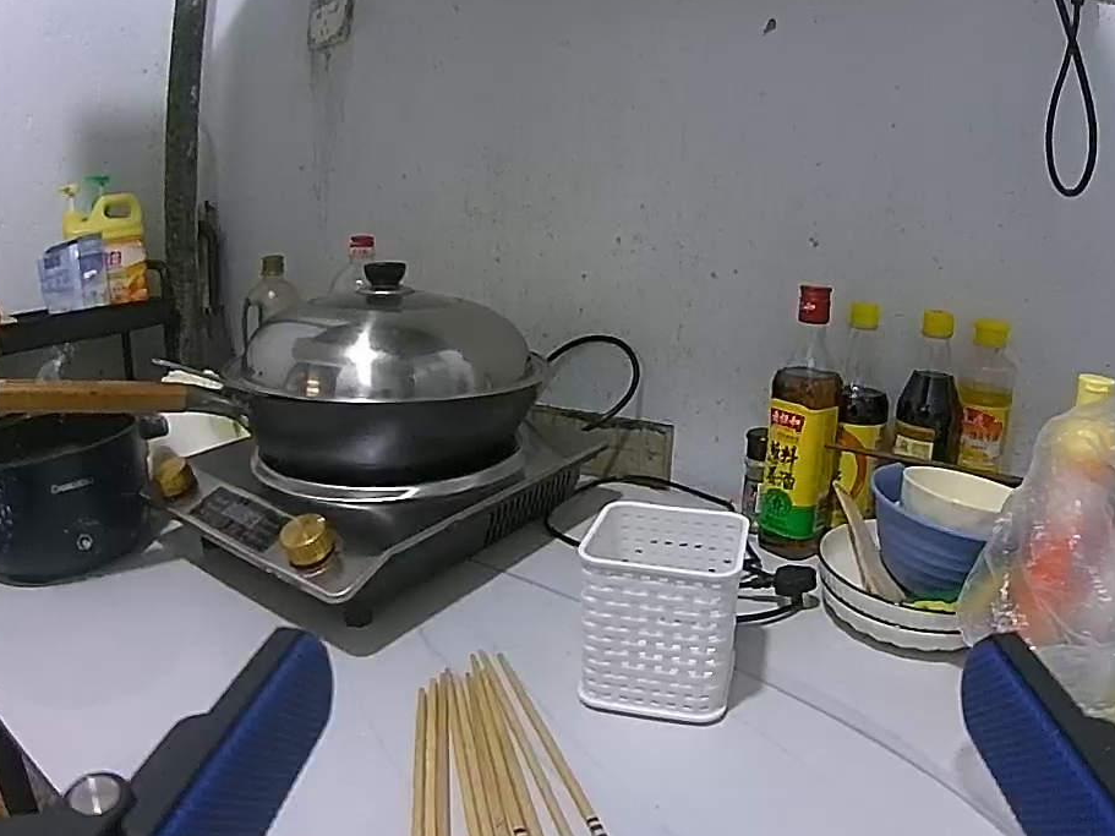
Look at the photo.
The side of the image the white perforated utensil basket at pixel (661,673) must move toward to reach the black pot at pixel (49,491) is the left.
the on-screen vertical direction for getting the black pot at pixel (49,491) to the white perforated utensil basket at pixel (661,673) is down
